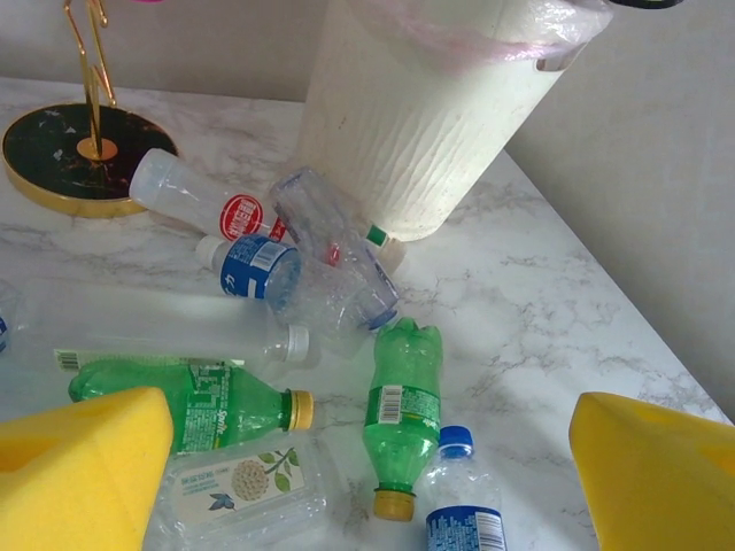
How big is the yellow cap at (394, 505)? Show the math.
Actual size ~ 2.8 cm
Opposite edges: (375, 503), (412, 508)
Size in the image = sqrt((412 - 375)**2 + (508 - 503)**2) = 37 px
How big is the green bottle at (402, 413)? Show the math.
Actual size ~ 15.7 cm
Opposite edges: (391, 519), (413, 320)
Size in the image = sqrt((413 - 391)**2 + (519 - 320)**2) = 200 px
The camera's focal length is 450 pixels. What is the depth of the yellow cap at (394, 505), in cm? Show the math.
Distance = focal length * actual size / size in the image = 450 * 2.8 / 37 = 34.1 cm
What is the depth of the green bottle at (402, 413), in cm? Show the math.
Distance = focal length * actual size / size in the image = 450 * 15.7 / 200 = 35.3 cm
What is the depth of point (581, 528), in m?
0.401
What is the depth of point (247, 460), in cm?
28.3
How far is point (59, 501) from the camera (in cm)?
6.2
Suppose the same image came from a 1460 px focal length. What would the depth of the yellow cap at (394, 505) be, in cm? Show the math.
Distance = focal length * actual size / size in the image = 1460 * 2.8 / 37 = 110.5 cm
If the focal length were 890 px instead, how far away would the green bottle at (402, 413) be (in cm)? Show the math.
Distance = focal length * actual size / size in the image = 890 * 15.7 / 200 = 69.9 cm
